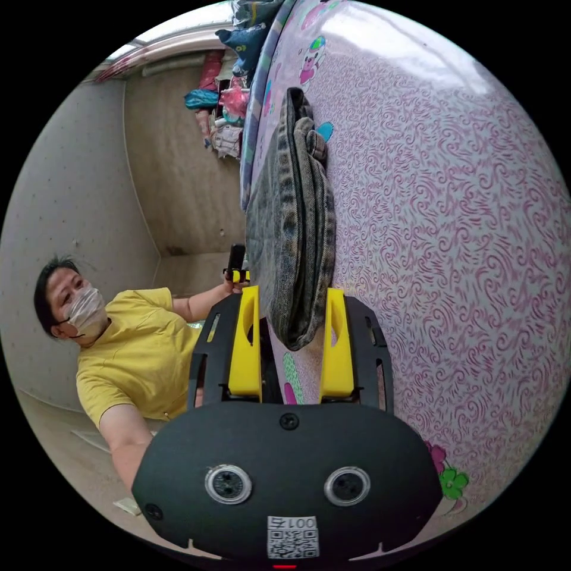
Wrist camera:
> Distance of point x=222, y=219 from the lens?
3430 millimetres
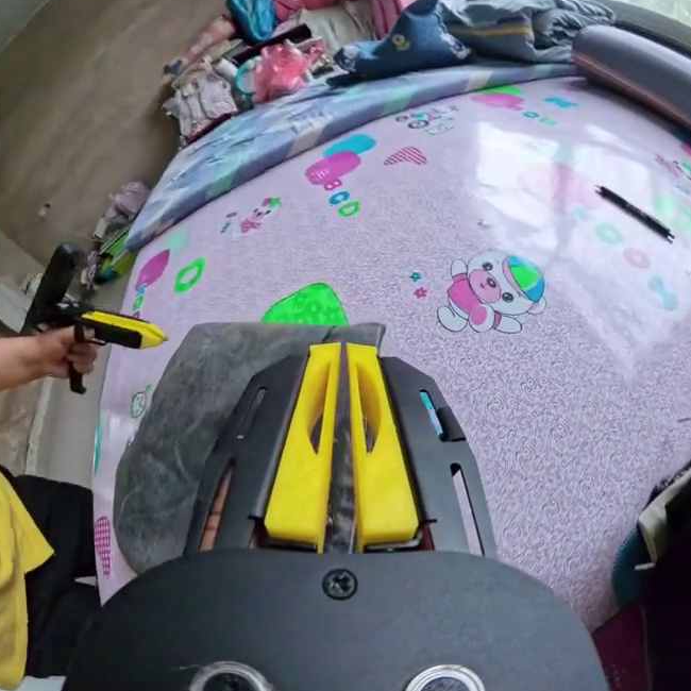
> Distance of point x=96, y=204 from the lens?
2315 millimetres
